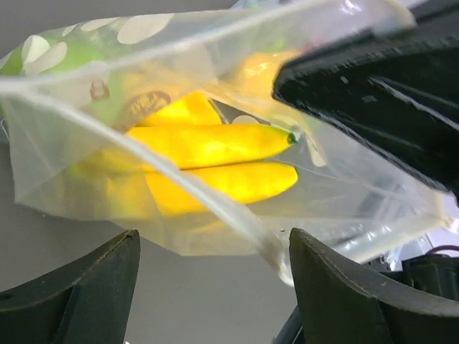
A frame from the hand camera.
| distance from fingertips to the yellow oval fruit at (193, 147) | 12.0 cm. |
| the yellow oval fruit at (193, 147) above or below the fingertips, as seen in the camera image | Above. |
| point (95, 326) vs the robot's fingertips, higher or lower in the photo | Lower. |
